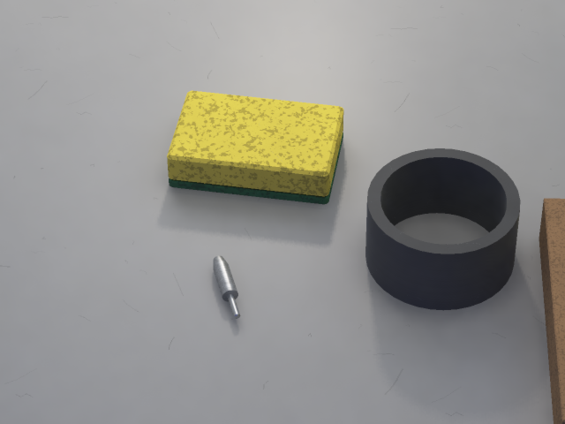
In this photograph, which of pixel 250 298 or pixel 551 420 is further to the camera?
pixel 250 298

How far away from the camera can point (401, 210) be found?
1.183m

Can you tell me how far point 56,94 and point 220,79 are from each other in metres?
0.112

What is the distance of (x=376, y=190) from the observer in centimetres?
114.1

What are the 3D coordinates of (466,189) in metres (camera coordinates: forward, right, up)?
(1.175, 0.115, 0.014)

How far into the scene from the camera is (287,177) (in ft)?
3.904

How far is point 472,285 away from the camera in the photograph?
1124 mm

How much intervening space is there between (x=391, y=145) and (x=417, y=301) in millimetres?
146

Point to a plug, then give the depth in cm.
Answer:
(226, 283), 113.9 cm

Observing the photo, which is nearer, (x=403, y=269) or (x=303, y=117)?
(x=403, y=269)

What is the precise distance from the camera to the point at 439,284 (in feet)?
3.675

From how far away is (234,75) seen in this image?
1294mm

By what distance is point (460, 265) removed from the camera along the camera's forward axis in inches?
43.66

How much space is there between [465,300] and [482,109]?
18.4 cm

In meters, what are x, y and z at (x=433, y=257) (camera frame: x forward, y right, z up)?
(1.105, 0.088, -0.027)

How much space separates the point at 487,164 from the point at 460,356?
12.5cm

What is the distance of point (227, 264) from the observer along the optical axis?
45.38 inches

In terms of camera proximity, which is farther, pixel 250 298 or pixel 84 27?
pixel 84 27
